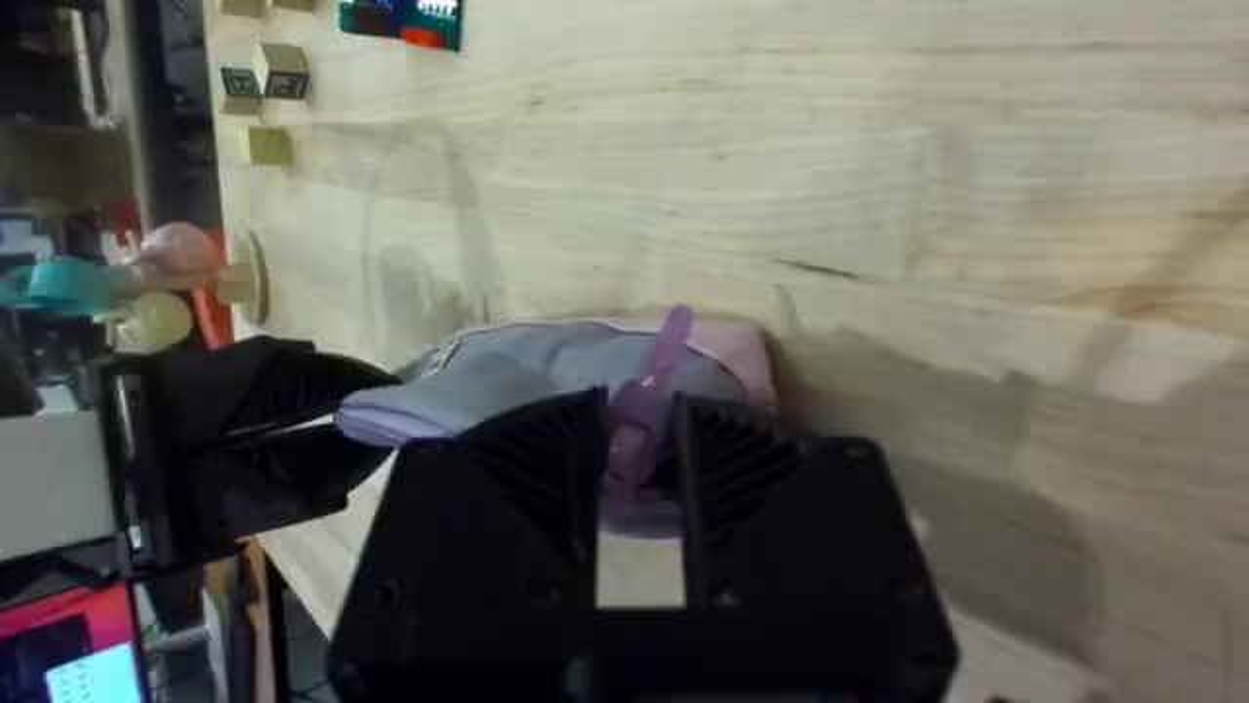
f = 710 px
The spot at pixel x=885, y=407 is 0.0 cm above the table.
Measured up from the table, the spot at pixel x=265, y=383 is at 11.6 cm.
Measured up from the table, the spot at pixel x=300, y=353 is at 10.1 cm.
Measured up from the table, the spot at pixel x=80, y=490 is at 18.7 cm.
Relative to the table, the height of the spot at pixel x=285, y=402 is 10.9 cm.
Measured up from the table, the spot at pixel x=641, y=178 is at 0.0 cm.
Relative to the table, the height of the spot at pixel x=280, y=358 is 10.9 cm.
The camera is 20.2 cm above the table.
